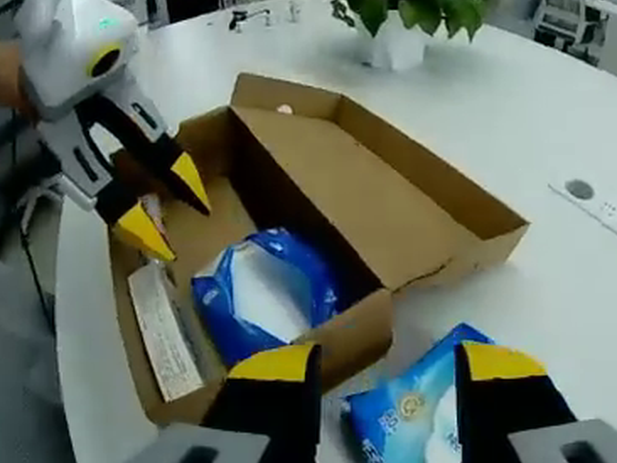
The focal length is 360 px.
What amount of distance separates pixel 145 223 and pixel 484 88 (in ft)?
1.94

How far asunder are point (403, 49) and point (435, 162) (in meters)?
0.40

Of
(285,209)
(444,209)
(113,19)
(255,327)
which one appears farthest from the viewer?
(444,209)

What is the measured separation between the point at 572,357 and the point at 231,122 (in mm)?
408

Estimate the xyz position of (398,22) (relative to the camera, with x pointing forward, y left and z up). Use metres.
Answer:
(0.553, -0.151, 0.382)

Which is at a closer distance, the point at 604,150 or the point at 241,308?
the point at 241,308

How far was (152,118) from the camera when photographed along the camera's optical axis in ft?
0.79

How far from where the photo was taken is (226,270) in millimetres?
261

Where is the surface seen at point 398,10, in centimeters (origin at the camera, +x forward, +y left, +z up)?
(51.9, -14.3, 38.6)

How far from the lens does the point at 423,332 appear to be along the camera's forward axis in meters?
0.26

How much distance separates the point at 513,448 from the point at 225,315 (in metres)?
0.21

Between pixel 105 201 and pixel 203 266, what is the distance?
0.459 ft

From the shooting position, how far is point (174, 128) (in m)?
0.55

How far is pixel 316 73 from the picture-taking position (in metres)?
0.65

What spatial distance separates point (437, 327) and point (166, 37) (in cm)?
136.6

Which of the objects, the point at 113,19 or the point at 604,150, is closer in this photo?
the point at 113,19

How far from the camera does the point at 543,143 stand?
1.340 feet

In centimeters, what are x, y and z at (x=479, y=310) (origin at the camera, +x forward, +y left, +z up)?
(26.1, -13.6, -6.8)

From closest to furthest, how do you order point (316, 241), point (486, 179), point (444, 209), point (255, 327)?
point (255, 327), point (316, 241), point (444, 209), point (486, 179)

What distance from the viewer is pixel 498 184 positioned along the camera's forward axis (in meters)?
0.36

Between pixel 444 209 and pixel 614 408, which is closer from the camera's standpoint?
pixel 614 408

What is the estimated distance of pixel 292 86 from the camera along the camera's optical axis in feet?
1.34

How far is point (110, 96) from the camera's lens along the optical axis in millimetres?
213
